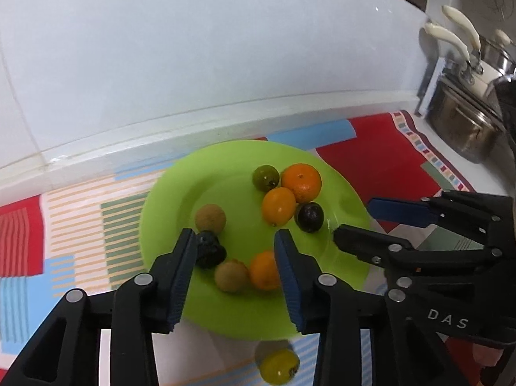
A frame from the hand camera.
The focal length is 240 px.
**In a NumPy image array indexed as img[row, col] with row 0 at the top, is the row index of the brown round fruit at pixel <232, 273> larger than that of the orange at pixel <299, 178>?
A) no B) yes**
B

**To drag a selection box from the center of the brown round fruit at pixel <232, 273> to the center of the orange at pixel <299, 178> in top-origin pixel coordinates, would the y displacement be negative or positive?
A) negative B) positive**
A

